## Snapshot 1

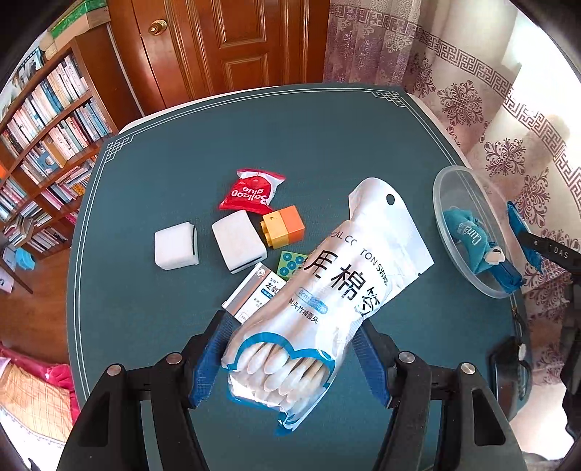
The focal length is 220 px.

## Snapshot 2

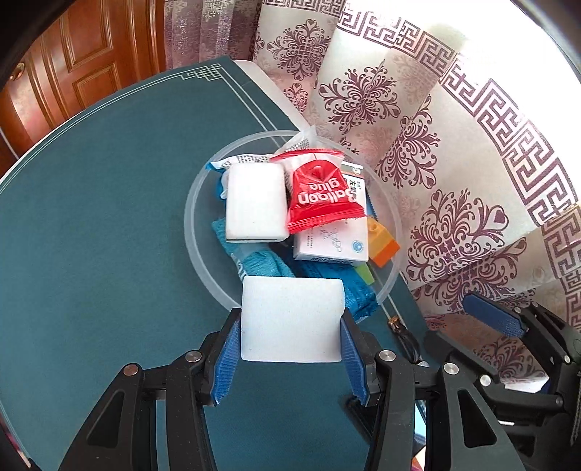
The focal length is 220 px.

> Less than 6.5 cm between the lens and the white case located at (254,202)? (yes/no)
no
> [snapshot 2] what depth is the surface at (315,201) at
around 16.0 cm
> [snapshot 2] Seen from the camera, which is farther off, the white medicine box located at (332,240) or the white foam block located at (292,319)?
the white medicine box
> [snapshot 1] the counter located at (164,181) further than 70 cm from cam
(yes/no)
no
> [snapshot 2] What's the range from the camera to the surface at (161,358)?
around 15.9 cm
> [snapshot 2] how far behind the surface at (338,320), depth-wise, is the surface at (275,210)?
around 5.6 cm
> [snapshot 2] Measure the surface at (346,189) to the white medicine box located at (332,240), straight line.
around 4.3 cm
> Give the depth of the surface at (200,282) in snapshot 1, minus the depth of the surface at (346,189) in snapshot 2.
7.4 cm
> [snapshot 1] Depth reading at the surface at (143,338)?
around 20.9 cm
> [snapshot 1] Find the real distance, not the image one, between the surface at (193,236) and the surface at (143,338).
around 14.5 cm
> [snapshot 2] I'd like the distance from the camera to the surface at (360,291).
around 17.2 cm
